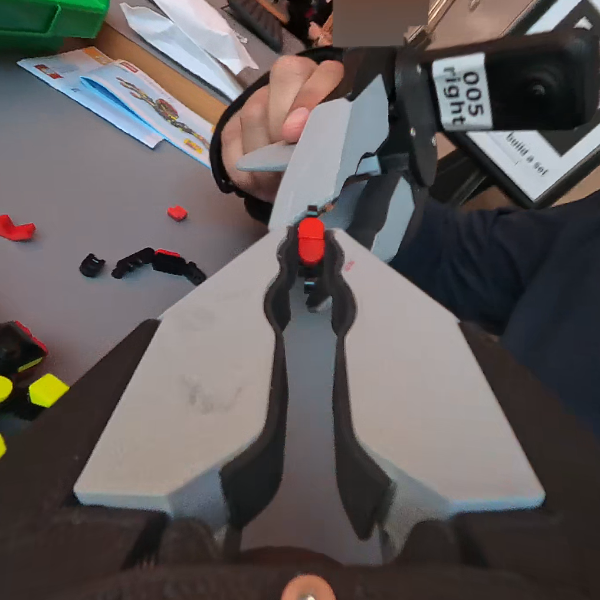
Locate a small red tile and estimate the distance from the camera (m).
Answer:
[177,213], 0.303 m

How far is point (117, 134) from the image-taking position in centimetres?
34.4

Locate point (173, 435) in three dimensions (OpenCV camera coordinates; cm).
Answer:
(-1.9, 2.0, 7.4)

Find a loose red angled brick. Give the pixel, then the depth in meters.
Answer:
(9, 227), 0.210 meters

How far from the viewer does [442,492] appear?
6.6 cm

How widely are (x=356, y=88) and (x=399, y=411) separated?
0.146 meters

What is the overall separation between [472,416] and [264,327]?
41mm

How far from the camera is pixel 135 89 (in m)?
0.403

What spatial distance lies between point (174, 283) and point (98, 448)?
0.629 feet

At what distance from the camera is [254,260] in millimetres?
113

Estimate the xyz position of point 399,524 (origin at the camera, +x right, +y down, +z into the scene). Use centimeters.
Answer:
(1.5, 3.3, 7.2)

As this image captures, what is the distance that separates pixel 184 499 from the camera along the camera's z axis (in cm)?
6.6

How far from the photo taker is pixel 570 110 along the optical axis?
0.214 m

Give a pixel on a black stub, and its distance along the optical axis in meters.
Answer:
(309,246), 0.139 meters

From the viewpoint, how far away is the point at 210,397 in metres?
0.080

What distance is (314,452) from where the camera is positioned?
23.1 centimetres
